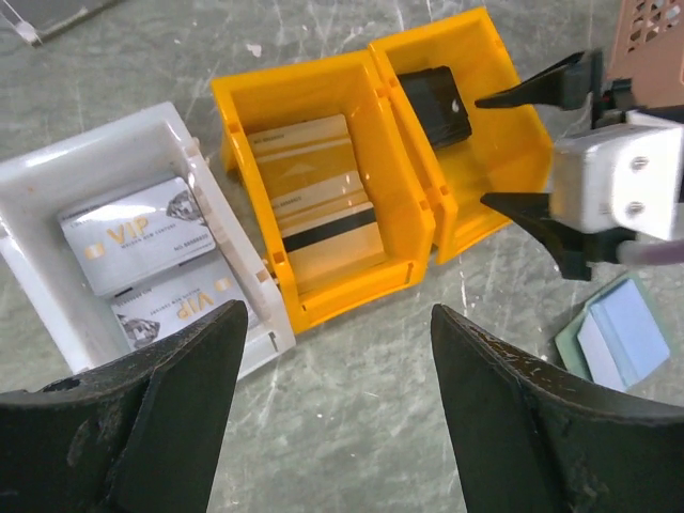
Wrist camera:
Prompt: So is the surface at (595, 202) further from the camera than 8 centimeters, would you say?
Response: yes

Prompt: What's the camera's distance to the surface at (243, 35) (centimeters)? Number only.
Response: 36

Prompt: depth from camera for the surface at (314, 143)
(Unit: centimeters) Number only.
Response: 34

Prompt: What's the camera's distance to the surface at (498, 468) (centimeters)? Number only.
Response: 8

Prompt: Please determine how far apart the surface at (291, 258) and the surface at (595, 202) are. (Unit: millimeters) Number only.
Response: 212

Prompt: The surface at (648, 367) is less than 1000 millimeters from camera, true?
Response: yes

